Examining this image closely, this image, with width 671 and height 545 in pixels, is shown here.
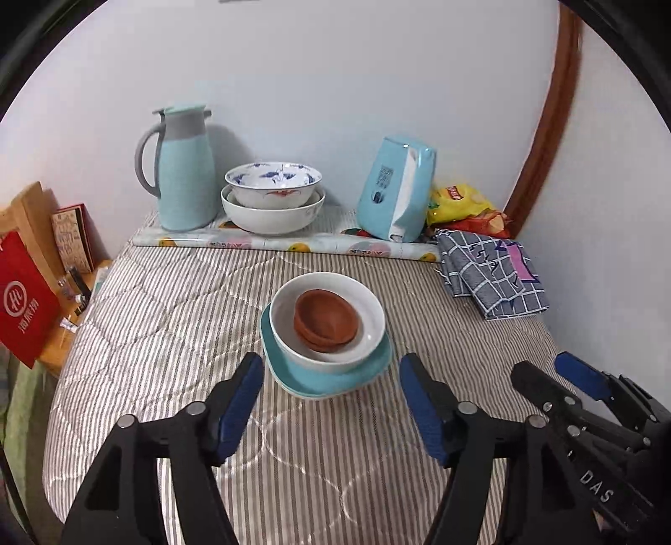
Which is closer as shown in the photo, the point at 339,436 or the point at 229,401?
the point at 229,401

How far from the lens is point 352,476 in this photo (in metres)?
0.22

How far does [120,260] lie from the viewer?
1.182 ft

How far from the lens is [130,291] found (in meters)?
0.32

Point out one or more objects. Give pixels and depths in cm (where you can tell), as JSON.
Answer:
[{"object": "blue kettle", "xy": [396, 192], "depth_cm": 43.2}, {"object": "light blue jug", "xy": [183, 171], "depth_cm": 36.3}, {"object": "patterned mat", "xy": [294, 242], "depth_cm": 43.1}, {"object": "teal plate", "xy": [336, 377], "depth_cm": 25.9}, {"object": "checked cloth", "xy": [491, 276]}, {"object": "white bowl", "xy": [369, 331], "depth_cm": 27.8}]

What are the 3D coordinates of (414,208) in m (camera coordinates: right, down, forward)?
(0.136, -0.136, 0.393)

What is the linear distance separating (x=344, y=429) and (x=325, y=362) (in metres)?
0.08

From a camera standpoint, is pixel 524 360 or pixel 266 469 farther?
pixel 524 360

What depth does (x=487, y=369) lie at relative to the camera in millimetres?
333

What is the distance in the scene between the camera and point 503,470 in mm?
222

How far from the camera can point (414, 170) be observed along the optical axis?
0.37m

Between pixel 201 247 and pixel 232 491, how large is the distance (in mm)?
386

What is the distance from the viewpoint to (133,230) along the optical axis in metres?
0.55

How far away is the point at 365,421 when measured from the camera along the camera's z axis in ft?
0.86

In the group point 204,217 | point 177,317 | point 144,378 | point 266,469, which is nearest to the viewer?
point 266,469

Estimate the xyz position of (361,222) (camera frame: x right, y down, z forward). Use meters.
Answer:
(0.061, -0.142, 0.516)

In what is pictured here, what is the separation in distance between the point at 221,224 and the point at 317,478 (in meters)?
0.47

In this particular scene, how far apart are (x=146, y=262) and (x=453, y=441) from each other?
0.49m
